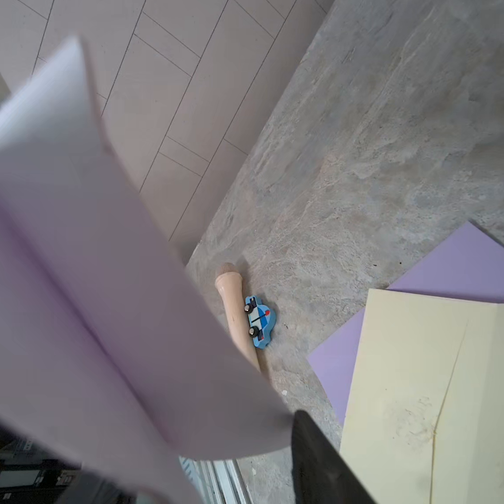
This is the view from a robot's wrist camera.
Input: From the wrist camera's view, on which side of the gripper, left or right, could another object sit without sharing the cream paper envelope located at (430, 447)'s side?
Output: Left
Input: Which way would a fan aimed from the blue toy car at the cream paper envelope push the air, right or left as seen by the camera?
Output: Right
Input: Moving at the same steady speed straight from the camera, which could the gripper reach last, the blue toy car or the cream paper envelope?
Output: The blue toy car
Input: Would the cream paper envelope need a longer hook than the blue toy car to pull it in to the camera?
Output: No
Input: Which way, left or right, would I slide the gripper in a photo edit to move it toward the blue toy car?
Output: Right
